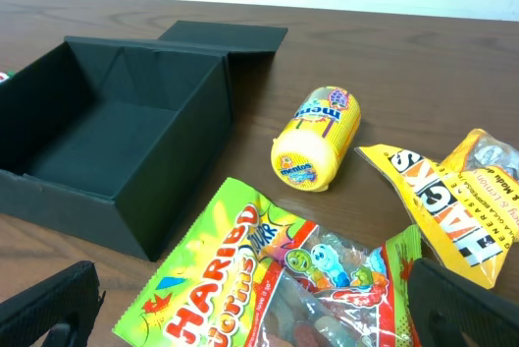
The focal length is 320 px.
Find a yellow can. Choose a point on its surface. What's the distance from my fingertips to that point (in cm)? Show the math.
Where the fingertips would meet: at (247, 285), depth ≈ 9.5 cm
Yellow can: at (313, 142), depth ≈ 25.0 cm
Forward = object depth − fingertip depth = 25.0 − 9.5 = 15.5 cm
Right of the fingertips ≈ 5.1 cm
Down from the fingertips ≈ -5.6 cm
Straight-line distance = √(forward² + right² + down²) = √(15.5² + 5.1² + (-5.6)²) = 17.3 cm
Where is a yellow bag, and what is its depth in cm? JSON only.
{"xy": [483, 199], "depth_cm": 19.9}
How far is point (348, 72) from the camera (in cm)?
40.8
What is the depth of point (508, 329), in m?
0.060
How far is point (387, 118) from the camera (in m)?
0.342
